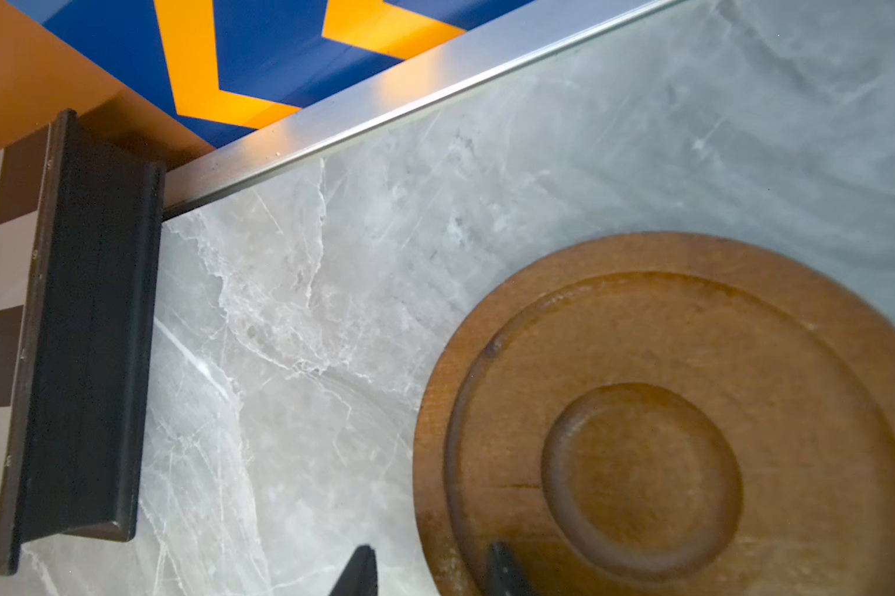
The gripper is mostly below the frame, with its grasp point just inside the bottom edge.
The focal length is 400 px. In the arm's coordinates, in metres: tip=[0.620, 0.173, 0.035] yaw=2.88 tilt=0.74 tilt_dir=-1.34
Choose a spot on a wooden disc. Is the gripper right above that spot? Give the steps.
Wooden disc: at (718, 459)
Going straight down, the gripper lands at: (442, 550)
Gap right in the image ≈ 0.064 m
Gap up in the image ≈ 0.023 m
Image right, in the arm's axes = (cos(yaw), sin(yaw)) = (cos(2.88), sin(2.88)) = (-0.966, 0.259)
Image up, in the arm's axes = (-sin(yaw), cos(yaw)) = (-0.259, -0.966)
Move = gap right × image right + gap up × image up = 0.064 × (-0.966, 0.259) + 0.023 × (-0.259, -0.966) = (-0.068, -0.006) m
Target = tip + move = (0.620, 0.173) + (-0.068, -0.006) = (0.552, 0.167) m
Distance to move = √((-0.068)² + (-0.006)²) = 0.068 m
Lined up (within 0.02 m)? 0.068 ≥ 0.02, so no
